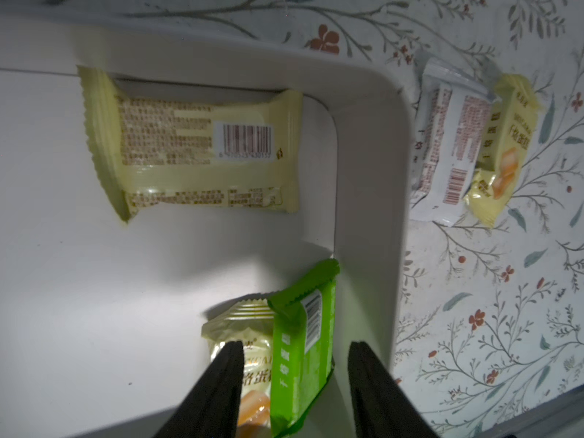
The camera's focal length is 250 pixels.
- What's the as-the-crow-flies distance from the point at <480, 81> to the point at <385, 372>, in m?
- 0.182 m
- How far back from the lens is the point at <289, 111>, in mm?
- 107 mm
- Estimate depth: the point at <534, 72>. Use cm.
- 17.1 cm
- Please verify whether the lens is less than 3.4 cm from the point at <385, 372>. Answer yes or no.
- No
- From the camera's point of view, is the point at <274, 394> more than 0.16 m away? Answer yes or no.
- No
